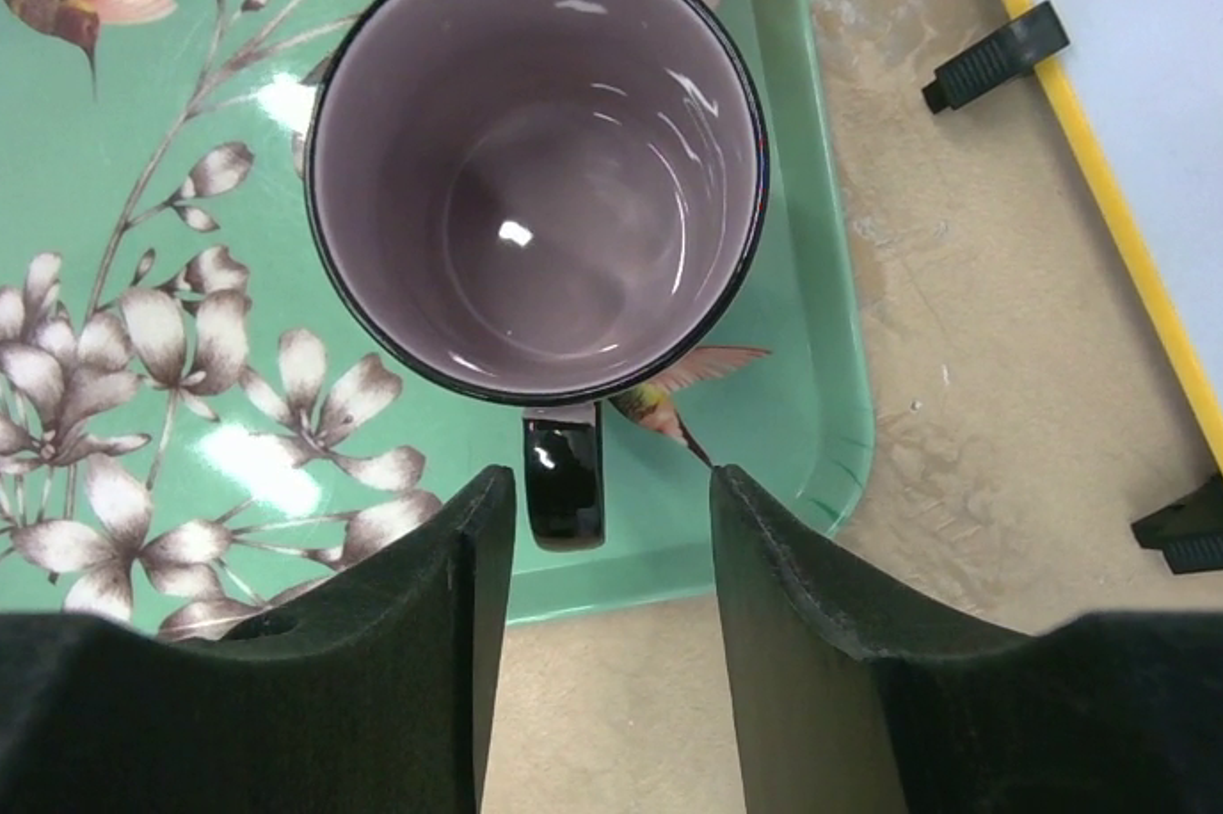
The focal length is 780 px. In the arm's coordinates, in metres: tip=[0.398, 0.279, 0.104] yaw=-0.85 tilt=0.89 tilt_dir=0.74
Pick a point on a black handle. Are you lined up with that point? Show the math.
Black handle: at (560, 430)
Going straight down, the gripper lands at: (613, 474)
Offset right in the image ≈ -0.011 m
Offset up in the image ≈ 0.009 m
Image right, in the arm's axes = (cos(yaw), sin(yaw)) = (cos(-0.85), sin(-0.85)) = (0.660, -0.751)
Image up, in the arm's axes = (-sin(yaw), cos(yaw)) = (0.751, 0.660)
Move = offset right · image right + offset up · image up = -0.011 · (0.660, -0.751) + 0.009 · (0.751, 0.660) = (-0.001, 0.014) m
New position = tip + move = (0.398, 0.279) + (-0.001, 0.014) = (0.397, 0.293) m
Length of the move = √((-0.001)² + 0.014²) = 0.014 m
Lined up (within 0.02 m)? 0.014 < 0.02, so yes
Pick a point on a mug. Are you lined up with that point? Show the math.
Mug: at (535, 169)
Going straight down, the gripper lands at: (613, 474)
Offset right in the image ≈ -0.020 m
Offset up in the image ≈ 0.072 m
Image right, in the arm's axes = (cos(yaw), sin(yaw)) = (cos(-0.85), sin(-0.85)) = (0.660, -0.751)
Image up, in the arm's axes = (-sin(yaw), cos(yaw)) = (0.751, 0.660)
Move = offset right · image right + offset up · image up = -0.020 · (0.660, -0.751) + 0.072 · (0.751, 0.660) = (0.041, 0.063) m
New position = tip + move = (0.398, 0.279) + (0.041, 0.063) = (0.439, 0.342) m
Length of the move = √(0.041² + 0.063²) = 0.075 m
Lined up (within 0.02 m)? 0.075 ≥ 0.02, so no
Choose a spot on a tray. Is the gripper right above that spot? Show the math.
Tray: at (105, 475)
Going straight down, the gripper lands at: (613, 474)
Offset right in the image ≈ -0.160 m
Offset up in the image ≈ -0.009 m
Image right, in the arm's axes = (cos(yaw), sin(yaw)) = (cos(-0.85), sin(-0.85)) = (0.660, -0.751)
Image up, in the arm's axes = (-sin(yaw), cos(yaw)) = (0.751, 0.660)
Move = offset right · image right + offset up · image up = -0.160 · (0.660, -0.751) + (-0.009) · (0.751, 0.660) = (-0.112, 0.114) m
New position = tip + move = (0.398, 0.279) + (-0.112, 0.114) = (0.286, 0.393) m
Length of the move = √((-0.112)² + 0.114²) = 0.160 m
Lined up (within 0.02 m)? 0.160 ≥ 0.02, so no
